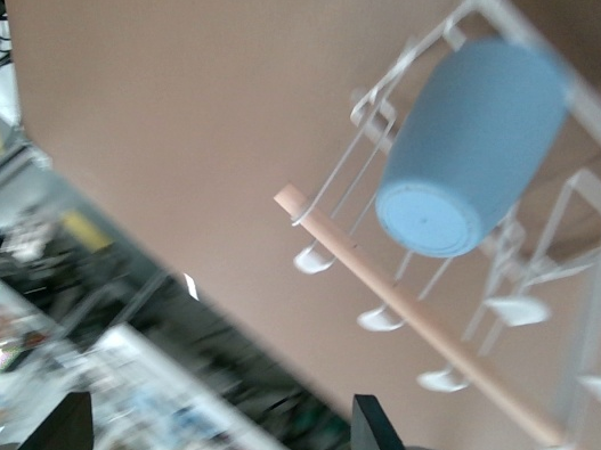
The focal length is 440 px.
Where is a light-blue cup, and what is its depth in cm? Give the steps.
Pixel: (482, 123)
Edge pixels: (411, 250), (526, 48)
Size in the image = sqrt((526 - 411)^2 + (250 - 48)^2) = 232 px
Actual size: about 11.0 cm
Distance from the camera = focal length * actual size / size in the image = 440 * 11.0 / 232 = 20.9 cm
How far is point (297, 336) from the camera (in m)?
0.81
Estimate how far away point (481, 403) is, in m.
0.63
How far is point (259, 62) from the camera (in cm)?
40.0
